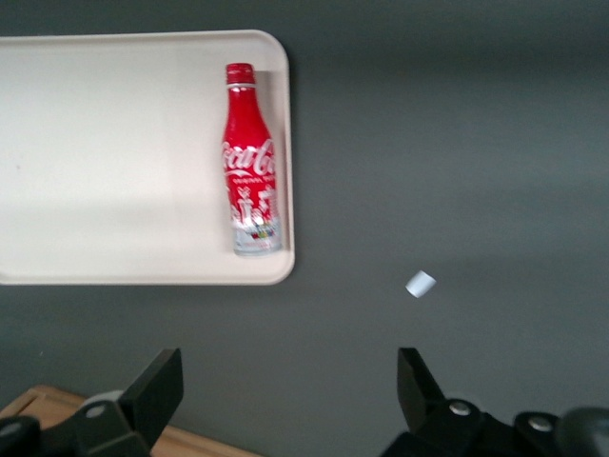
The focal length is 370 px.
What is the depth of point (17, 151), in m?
0.409
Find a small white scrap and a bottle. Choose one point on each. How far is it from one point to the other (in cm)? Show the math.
Small white scrap: pixel (420, 285), depth: about 43.0 cm
Bottle: pixel (250, 162), depth: about 36.5 cm
Offset in the image plane: about 23.0 cm
Depth offset = 43.0 - 36.5 = 6.5 cm
Straight-line distance = sqrt(offset in the image plane^2 + depth offset^2) = sqrt(23.0^2 + 6.5^2) = 23.9 cm
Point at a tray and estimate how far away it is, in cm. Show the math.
Pixel: (114, 162)
Opposite edges: (147, 34), (147, 284)
Size in pixels = 284 - 34 = 250 px
Real size: about 27.7 cm
Depth = focal length * real size / size in pixels = 370 * 27.7 / 250 = 41.0 cm
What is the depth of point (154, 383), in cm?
11.7
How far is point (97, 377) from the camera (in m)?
0.478
